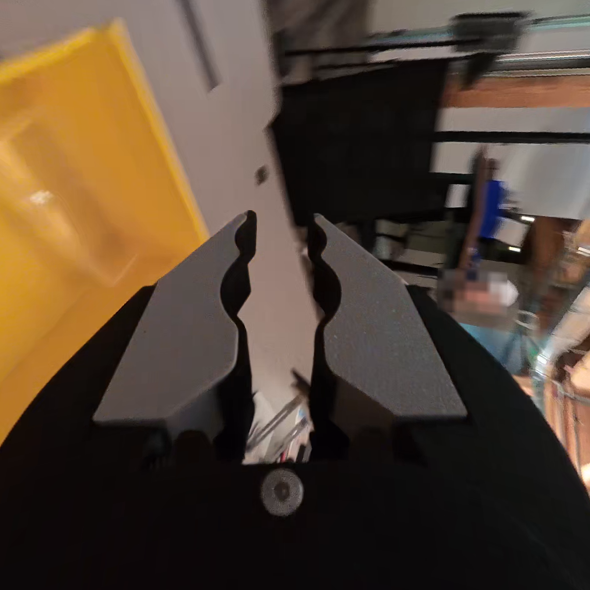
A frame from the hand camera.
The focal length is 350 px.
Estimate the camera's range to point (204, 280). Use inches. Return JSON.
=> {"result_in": 3.8}
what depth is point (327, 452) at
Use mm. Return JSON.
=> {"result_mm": 1024}
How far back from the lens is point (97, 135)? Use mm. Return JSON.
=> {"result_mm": 252}
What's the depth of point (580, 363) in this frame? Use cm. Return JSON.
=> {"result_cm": 520.8}
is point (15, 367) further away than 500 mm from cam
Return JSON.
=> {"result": false}
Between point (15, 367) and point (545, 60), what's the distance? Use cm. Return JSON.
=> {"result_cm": 487.7}
